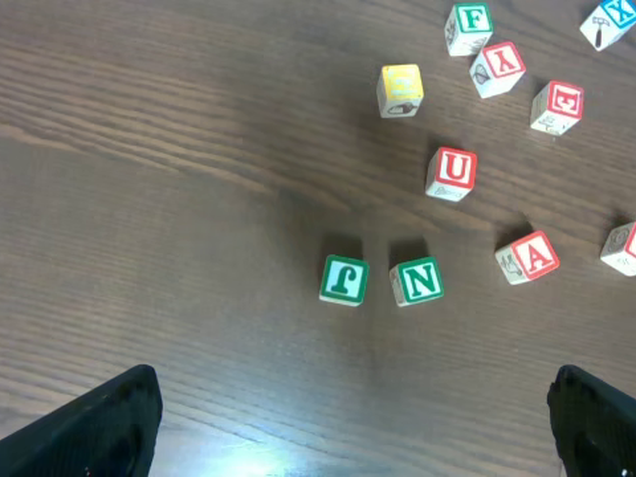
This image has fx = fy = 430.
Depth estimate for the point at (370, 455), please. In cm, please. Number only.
30.5
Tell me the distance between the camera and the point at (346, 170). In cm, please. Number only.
35.3
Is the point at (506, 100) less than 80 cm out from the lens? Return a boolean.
true
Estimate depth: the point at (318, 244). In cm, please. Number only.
33.9
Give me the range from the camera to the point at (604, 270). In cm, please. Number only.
33.7
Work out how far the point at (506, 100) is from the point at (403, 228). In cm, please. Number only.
15.5
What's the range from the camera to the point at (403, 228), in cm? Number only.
34.3
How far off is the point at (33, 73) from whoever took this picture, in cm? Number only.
36.8
